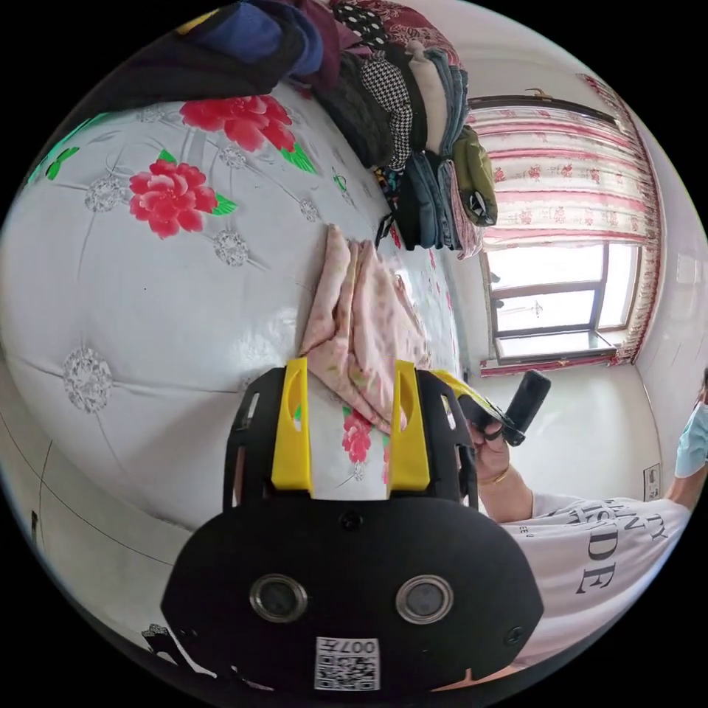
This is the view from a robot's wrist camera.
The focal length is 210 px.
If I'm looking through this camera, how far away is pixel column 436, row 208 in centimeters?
approximately 48.6 cm
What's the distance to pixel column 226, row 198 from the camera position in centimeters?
approximately 12.5 cm
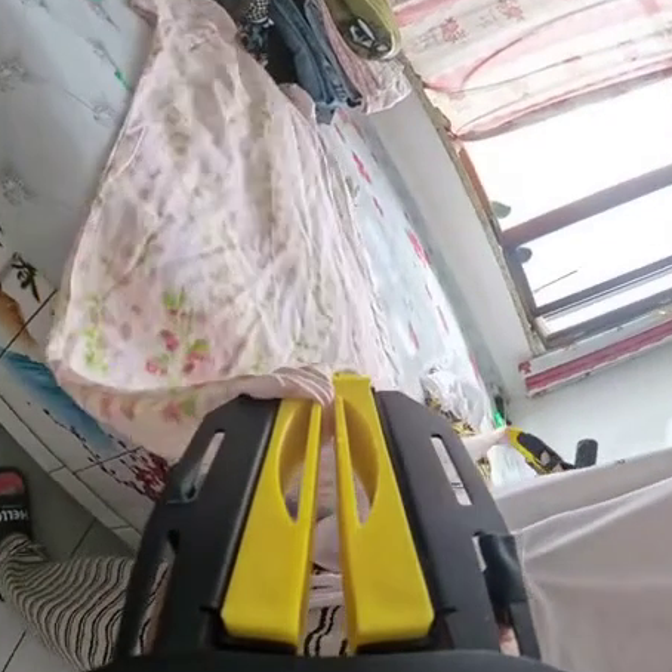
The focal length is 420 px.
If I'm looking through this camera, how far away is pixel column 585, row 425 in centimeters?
approximately 214.5 cm
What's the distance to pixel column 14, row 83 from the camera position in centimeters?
approximately 27.9 cm
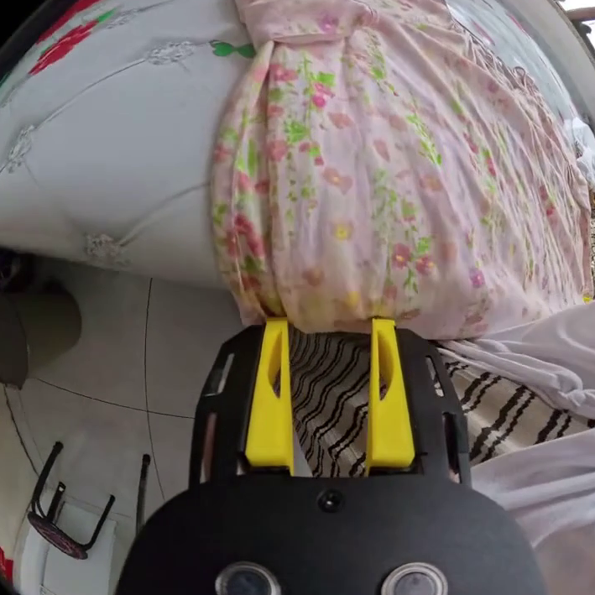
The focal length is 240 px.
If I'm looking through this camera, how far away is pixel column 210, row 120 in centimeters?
approximately 10.6 cm
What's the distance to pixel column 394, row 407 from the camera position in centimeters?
approximately 6.8 cm
